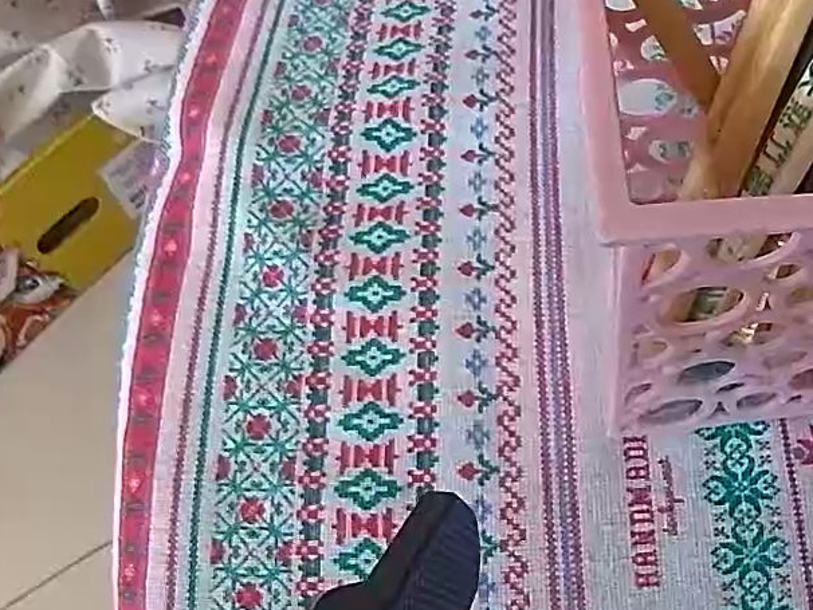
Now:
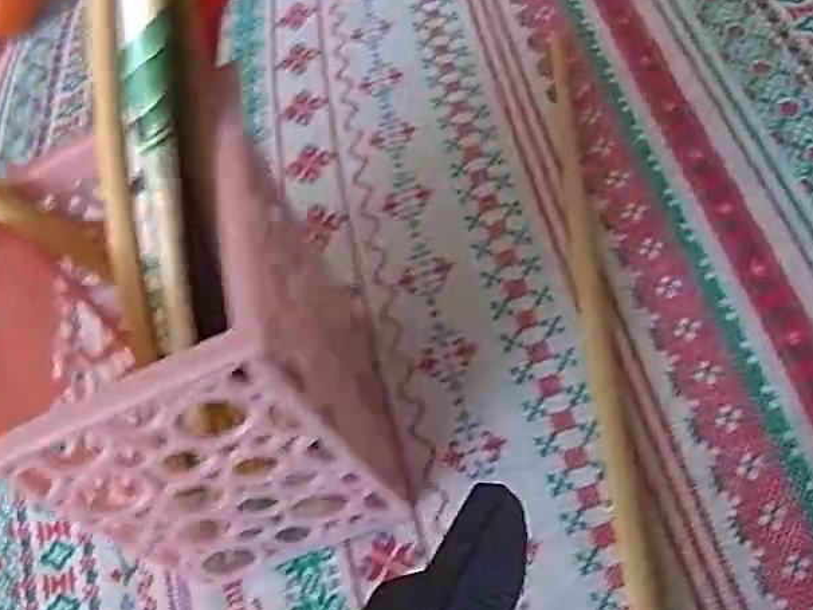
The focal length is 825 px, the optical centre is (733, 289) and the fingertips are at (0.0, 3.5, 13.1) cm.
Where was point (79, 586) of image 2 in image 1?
[404, 400]
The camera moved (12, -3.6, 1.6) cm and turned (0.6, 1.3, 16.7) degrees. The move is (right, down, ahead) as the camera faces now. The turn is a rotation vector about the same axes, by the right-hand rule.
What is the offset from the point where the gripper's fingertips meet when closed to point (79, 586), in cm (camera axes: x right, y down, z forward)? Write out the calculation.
Same point in image 1: (404, 400)
Lens distortion: too large to triangulate
Depth ≈ 17.6 cm
Right of the camera ≈ -19.5 cm
Down from the camera ≈ 8.9 cm
From the fingertips = (right, down, depth) - fingertips = (-19.5, 8.9, 17.6) - (0.0, 3.5, 13.1) = (-19.5, 5.4, 4.5) cm
Would closing now pinch that exact spot? no
